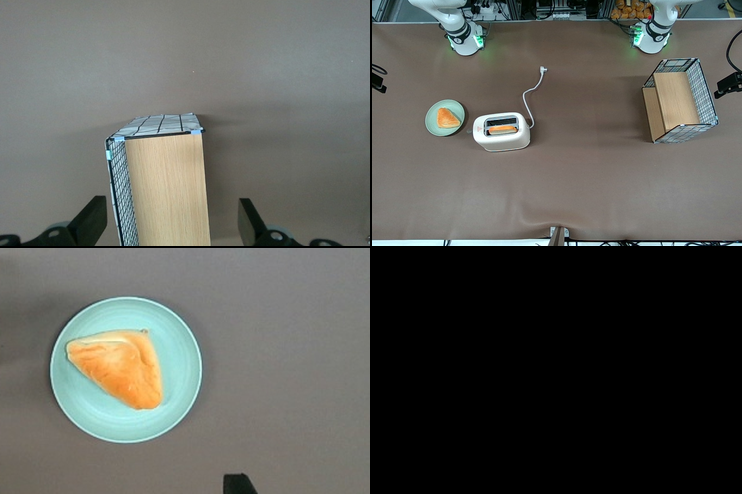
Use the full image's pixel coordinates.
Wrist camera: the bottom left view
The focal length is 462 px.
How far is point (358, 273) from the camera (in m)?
0.61
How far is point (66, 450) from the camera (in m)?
0.65
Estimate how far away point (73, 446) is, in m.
0.65
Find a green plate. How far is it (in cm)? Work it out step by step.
Position in the image: (178, 397)
Edges: (50, 370), (202, 370)
Size in pixels = 202 - 50 = 152 px
Physical size ≈ 20.2 cm
Depth = focal length × physical size / size in pixels = 462 × 20.2 / 152 = 61.4 cm
